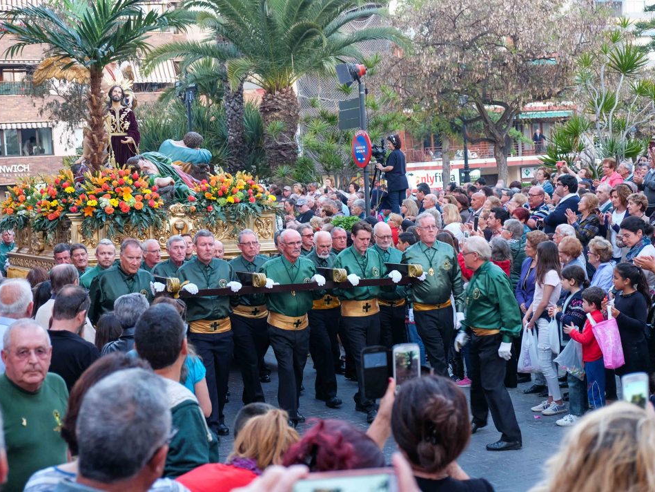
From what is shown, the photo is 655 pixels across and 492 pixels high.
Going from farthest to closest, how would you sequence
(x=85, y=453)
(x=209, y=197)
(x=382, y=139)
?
(x=382, y=139)
(x=209, y=197)
(x=85, y=453)

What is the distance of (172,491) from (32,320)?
1.94m

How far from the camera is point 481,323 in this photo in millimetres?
7939

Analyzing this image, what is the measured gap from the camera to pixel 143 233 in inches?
458

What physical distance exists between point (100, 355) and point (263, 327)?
3960 millimetres

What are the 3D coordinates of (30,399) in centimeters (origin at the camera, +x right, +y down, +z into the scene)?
(-152, 78, 441)

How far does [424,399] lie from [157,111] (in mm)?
30789

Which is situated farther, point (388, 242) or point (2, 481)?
point (388, 242)

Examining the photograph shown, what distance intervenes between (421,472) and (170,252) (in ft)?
20.1

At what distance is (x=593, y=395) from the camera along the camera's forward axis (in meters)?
8.24

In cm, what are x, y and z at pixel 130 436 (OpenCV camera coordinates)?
(-60, 58, 265)

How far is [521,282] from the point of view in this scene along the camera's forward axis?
32.9 feet

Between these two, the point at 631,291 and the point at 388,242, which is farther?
the point at 388,242

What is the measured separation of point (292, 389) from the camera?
8.87m

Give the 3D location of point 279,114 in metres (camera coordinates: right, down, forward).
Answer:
(-1.33, -3.67, 24.09)

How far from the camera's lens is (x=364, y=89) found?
14.9 meters

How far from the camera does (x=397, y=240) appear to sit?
39.4ft

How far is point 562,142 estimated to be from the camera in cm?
1602

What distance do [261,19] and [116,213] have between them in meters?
12.1

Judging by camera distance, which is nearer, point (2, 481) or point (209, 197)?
point (2, 481)

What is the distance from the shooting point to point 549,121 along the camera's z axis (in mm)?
55017

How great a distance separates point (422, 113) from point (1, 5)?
2128 cm

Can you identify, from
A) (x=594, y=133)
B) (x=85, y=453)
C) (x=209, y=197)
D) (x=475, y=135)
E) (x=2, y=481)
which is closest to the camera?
(x=2, y=481)
